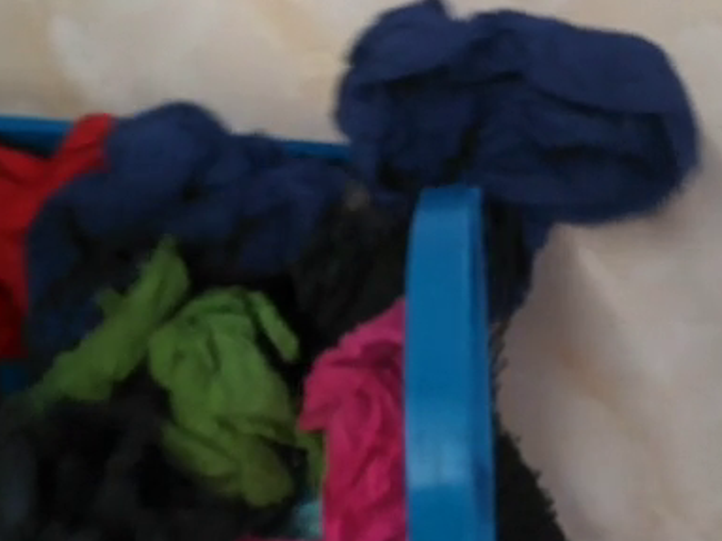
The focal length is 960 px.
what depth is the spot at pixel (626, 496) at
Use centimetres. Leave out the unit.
18.6
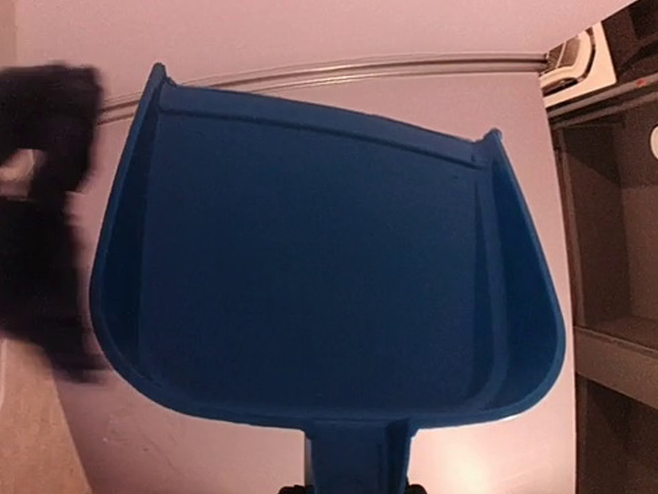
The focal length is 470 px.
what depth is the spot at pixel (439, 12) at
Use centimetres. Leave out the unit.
56.6
